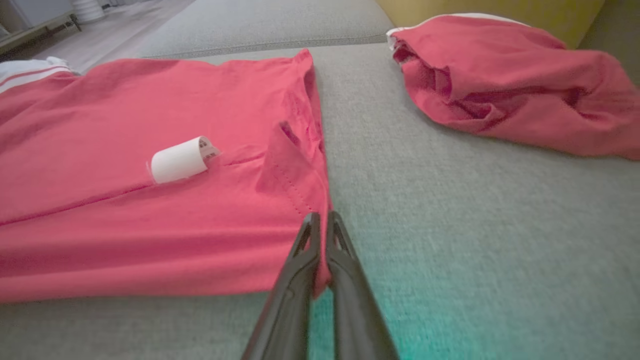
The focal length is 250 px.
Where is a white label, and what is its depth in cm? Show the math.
Position in the image: (179, 160)
Endpoints: (178, 144), (190, 176)
Span in the image = √((190 − 178)² + (176 − 144)²) = 34 px
Physical span ≈ 1.8 cm
Distance from the camera = focal length × physical span ÷ span in the image = 250 × 1.8 ÷ 34 = 13.2 cm
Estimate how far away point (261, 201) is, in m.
0.122
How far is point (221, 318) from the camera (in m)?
0.101
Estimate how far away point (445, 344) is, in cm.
9.3
